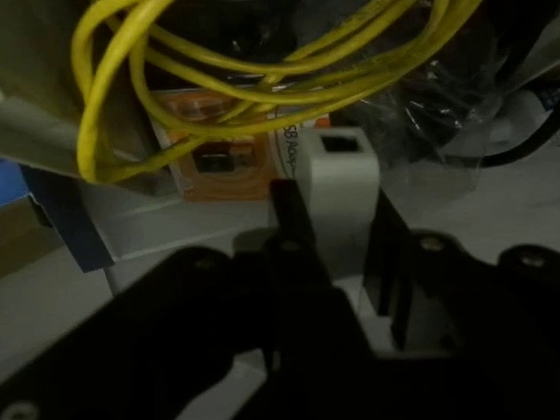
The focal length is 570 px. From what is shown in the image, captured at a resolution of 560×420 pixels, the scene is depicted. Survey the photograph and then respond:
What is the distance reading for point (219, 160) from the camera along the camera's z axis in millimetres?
294

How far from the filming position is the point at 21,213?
298mm

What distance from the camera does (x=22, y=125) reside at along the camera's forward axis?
0.521 feet

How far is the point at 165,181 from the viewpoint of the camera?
332mm

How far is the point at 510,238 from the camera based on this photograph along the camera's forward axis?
1.199 ft

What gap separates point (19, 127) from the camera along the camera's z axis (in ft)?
0.52

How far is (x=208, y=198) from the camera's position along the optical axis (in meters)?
0.32

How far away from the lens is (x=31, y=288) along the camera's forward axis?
35.8 cm
